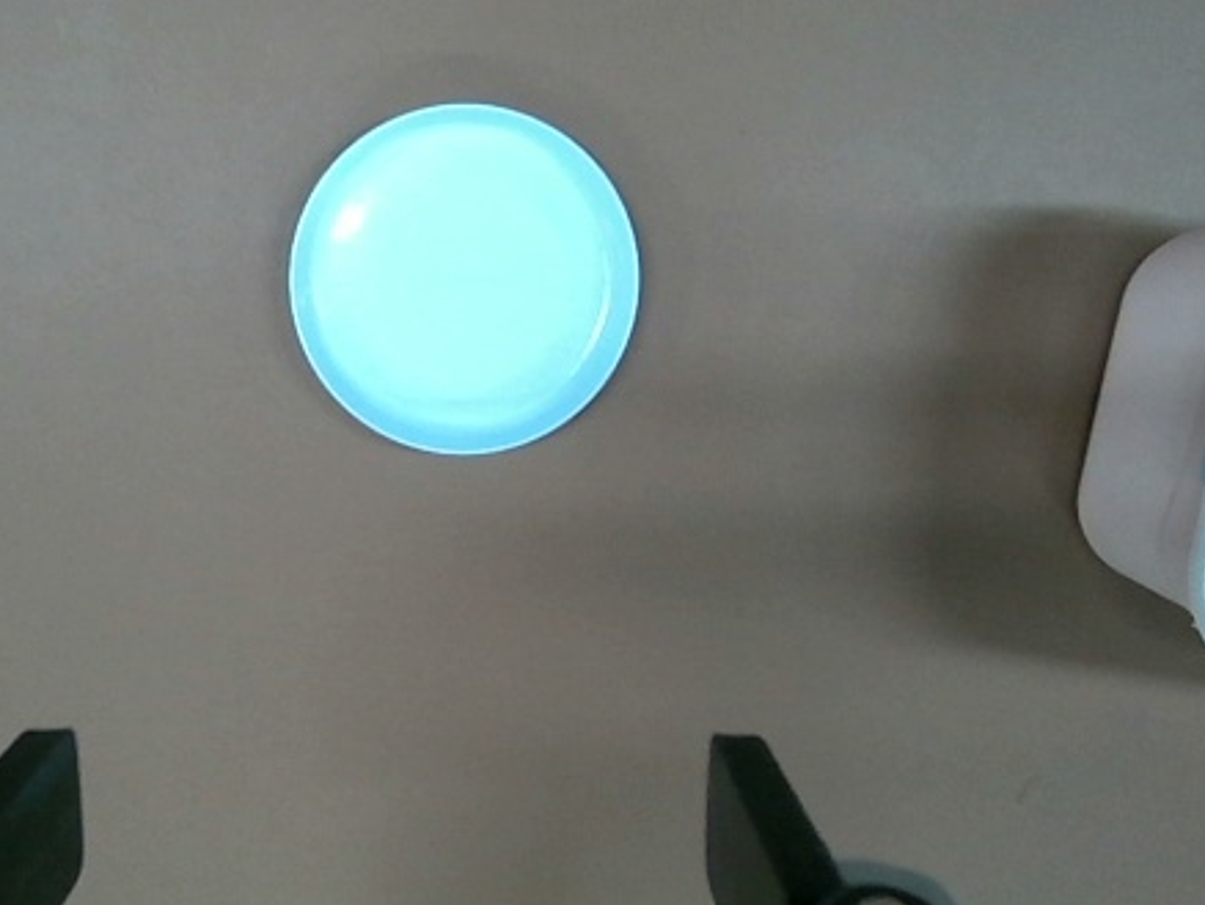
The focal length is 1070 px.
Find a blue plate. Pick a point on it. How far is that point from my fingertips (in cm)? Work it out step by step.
Where the fingertips would meet: at (393, 794), depth ≈ 16.4 cm
Blue plate: at (466, 262), depth ≈ 58.0 cm
Forward = object depth - fingertip depth = 58.0 - 16.4 = 41.6 cm
Right of the fingertips ≈ 1.4 cm
Down from the fingertips ≈ -13.2 cm
Total distance = √(forward² + right² + down²) = √(41.6² + 1.4² + (-13.2)²) = 43.7 cm
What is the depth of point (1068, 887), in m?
0.637
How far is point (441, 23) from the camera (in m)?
0.573
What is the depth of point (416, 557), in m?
0.605
